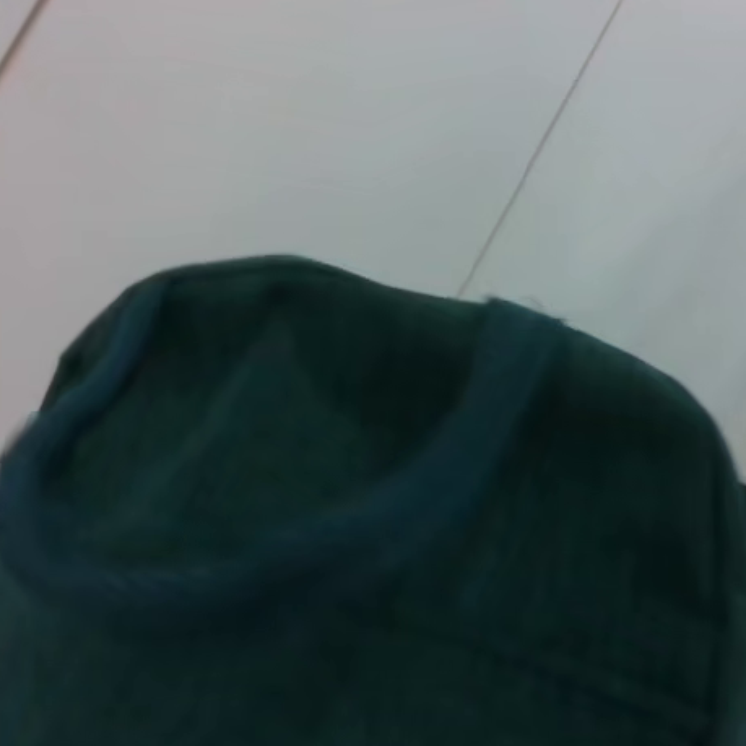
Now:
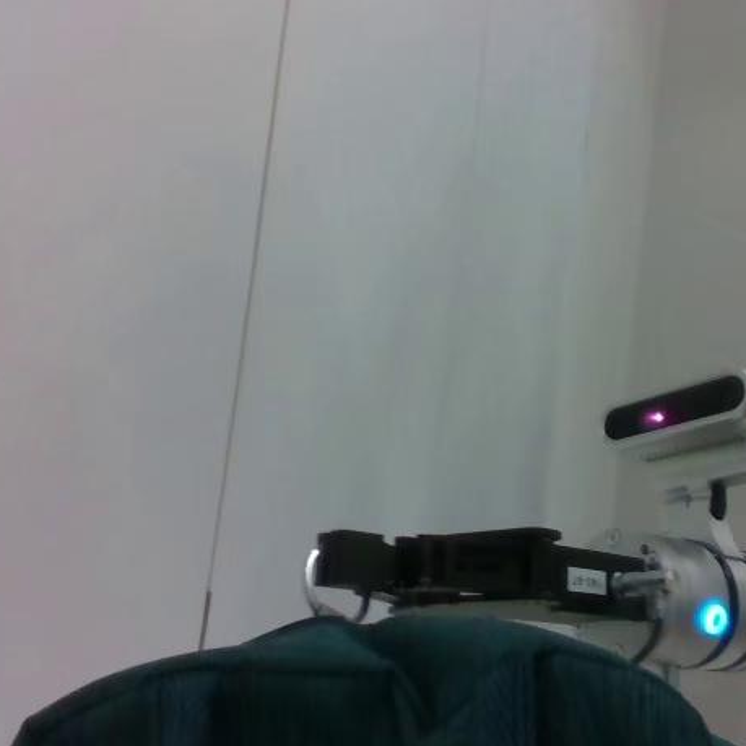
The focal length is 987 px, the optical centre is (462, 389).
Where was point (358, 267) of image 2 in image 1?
[602, 229]
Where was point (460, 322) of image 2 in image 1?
[671, 323]
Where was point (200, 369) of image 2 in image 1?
[436, 258]
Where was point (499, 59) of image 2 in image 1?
out of view
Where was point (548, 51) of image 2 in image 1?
out of view
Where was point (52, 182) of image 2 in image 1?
[387, 40]
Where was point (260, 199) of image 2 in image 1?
[545, 129]
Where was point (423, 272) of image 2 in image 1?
[657, 260]
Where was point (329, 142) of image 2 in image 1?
[624, 103]
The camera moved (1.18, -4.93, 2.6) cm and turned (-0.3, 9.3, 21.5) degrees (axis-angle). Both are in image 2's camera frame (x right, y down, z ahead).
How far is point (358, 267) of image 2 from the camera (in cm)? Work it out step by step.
In image 1: (602, 229)
Lens distortion: small
Corrected for the turn = (602, 229) rotated by (0.3, -9.3, -21.5) degrees = (376, 214)
Shift in y = 214 - 267 = -53 px
Pixels from centre = 214 - 389 = -175 px
Depth = (focal length * move down - pixels from centre * move ahead) / shift = (987 * (-4.93) - (-175) * 2.6) / (-53) = (-4865.91 - (-455)) / (-53) = -4410.91 / (-53) = 83.2 cm
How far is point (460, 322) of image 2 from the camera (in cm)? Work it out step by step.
In image 1: (671, 323)
Lens distortion: small
Corrected for the turn = (671, 323) rotated by (0.3, -9.3, -21.5) degrees = (473, 278)
Shift in y = 278 - 322 = -44 px
Pixels from centre = 278 - 389 = -111 px
Depth = (focal length * move down - pixels from centre * move ahead) / shift = (987 * (-4.93) - (-111) * 2.6) / (-44) = (-4865.91 - (-288.6)) / (-44) = -4577.31 / (-44) = 104.0 cm
